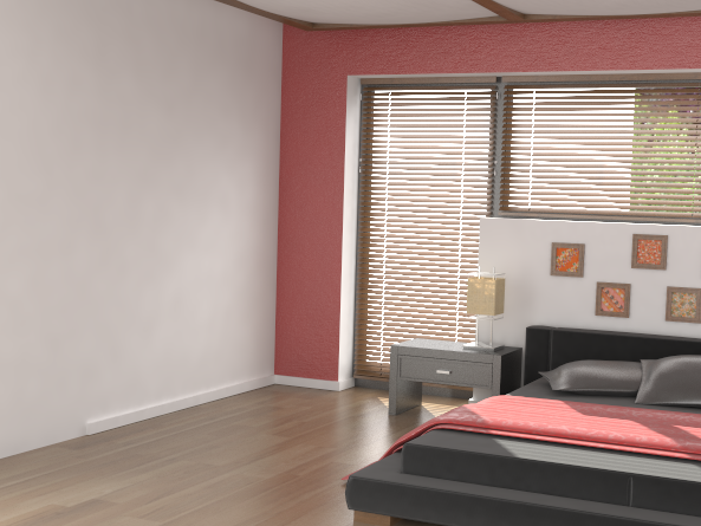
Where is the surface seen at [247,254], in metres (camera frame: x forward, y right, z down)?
(6.90, -0.67, -0.05)

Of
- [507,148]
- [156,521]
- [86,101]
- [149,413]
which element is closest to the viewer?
[156,521]

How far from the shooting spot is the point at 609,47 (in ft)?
20.2

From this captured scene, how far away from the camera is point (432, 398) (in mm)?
6843

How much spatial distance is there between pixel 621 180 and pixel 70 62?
323 cm

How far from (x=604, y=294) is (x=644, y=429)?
1872 mm

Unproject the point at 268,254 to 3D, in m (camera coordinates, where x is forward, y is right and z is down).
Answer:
(7.14, -0.55, -0.06)

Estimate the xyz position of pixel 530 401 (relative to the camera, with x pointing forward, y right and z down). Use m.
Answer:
(5.01, 0.87, 0.67)

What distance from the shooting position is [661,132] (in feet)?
20.3

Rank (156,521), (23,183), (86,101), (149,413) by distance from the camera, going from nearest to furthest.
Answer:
(156,521)
(23,183)
(86,101)
(149,413)

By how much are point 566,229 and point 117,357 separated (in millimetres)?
2689

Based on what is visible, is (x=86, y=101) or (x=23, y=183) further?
(x=86, y=101)

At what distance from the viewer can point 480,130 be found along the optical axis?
673cm

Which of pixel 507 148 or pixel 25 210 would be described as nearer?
pixel 25 210

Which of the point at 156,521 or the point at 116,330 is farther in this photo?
the point at 116,330

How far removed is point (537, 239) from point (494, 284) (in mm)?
430

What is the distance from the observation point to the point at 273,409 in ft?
20.9

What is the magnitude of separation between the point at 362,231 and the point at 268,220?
63 centimetres

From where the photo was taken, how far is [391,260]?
7053 mm

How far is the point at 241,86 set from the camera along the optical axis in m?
6.74

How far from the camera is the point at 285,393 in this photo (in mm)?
6930

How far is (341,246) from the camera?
701 cm

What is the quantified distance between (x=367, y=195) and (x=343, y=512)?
3220 millimetres
